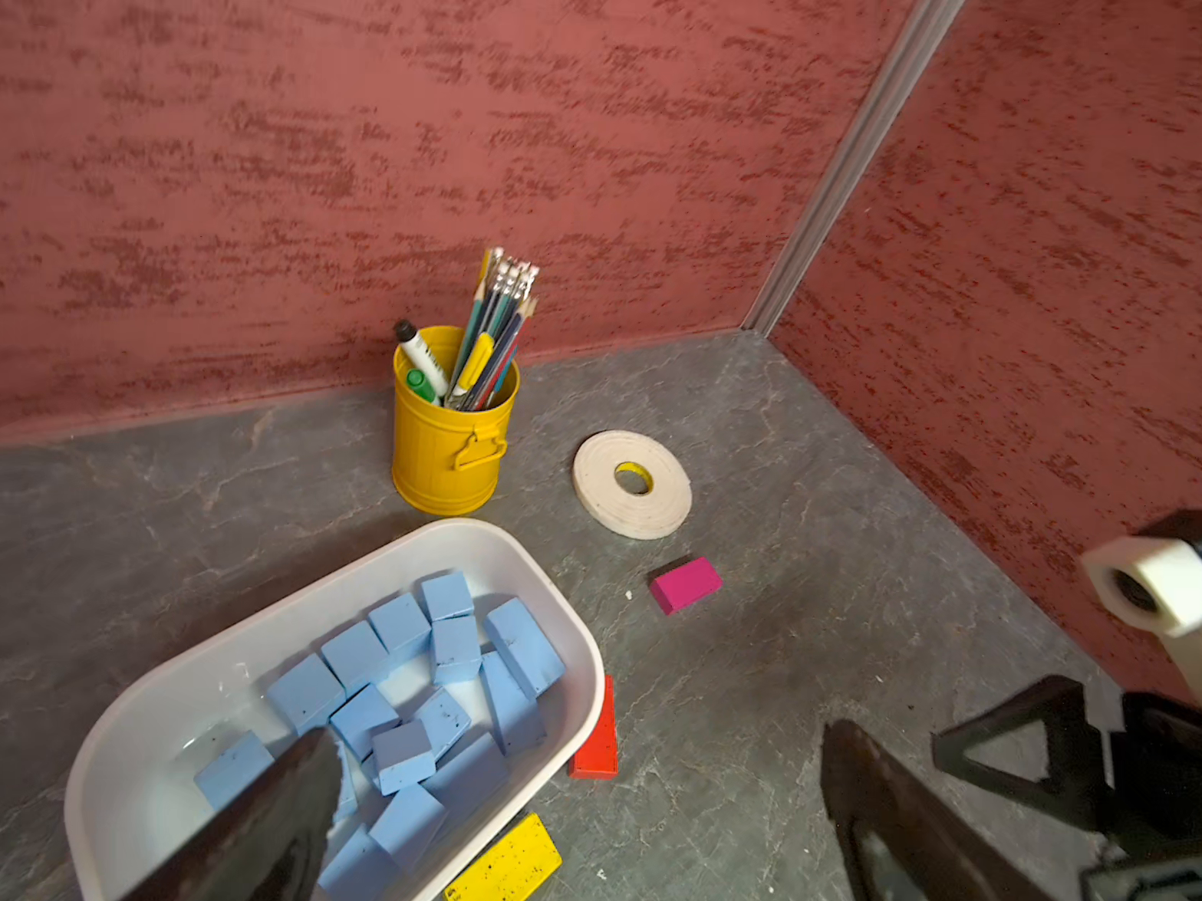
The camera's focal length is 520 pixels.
Input: What width must the gripper clear to close on the long blue block located at <409, 822>? I need it in centimeters. Return JSON.
Output: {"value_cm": 2.9}
